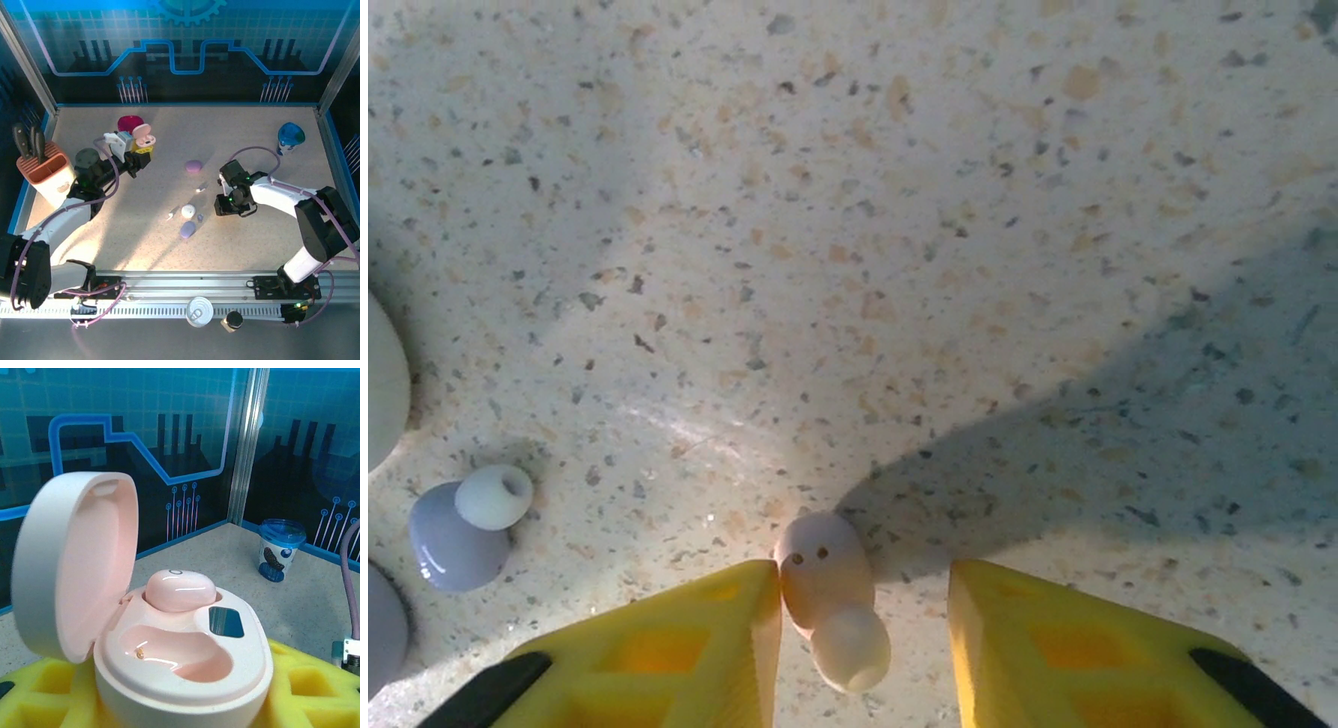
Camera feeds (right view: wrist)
How far left or right should I steer the arm to line up with the purple earbud at column 452, row 548?
76 mm left

Work out where to send the fingers, relative to themselves, to reach the pinkish earbud at column 820, row 565.
7 mm left, 3 mm up, 3 mm forward

From the fingertips, how far forward (along the gripper axis) is the purple earbud at column 452, row 548?
roughly 15 mm

